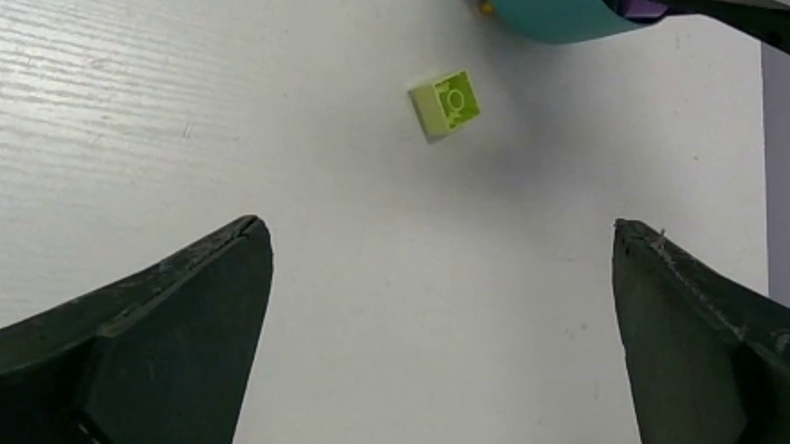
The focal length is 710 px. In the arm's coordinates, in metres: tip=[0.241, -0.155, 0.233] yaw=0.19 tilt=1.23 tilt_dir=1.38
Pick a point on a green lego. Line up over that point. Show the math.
Green lego: at (444, 101)
Spot straight below the gripper: (80, 256)
Offset right in the picture ≈ 0.188 m
Offset up in the picture ≈ 0.098 m
Picture right, in the arm's axes = (cos(yaw), sin(yaw)) = (cos(0.19), sin(0.19)) = (0.982, 0.189)
Picture up, in the arm's axes = (-sin(yaw), cos(yaw)) = (-0.189, 0.982)
Move = offset right × picture right + offset up × picture up = 0.188 × (0.982, 0.189) + 0.098 × (-0.189, 0.982) = (0.166, 0.132) m
Target = tip + move = (0.241, -0.155) + (0.166, 0.132) = (0.407, -0.023) m
Length of the move = √(0.166² + 0.132²) = 0.212 m
Lined up before the move (within 0.02 m)? 0.212 ≥ 0.02, so no
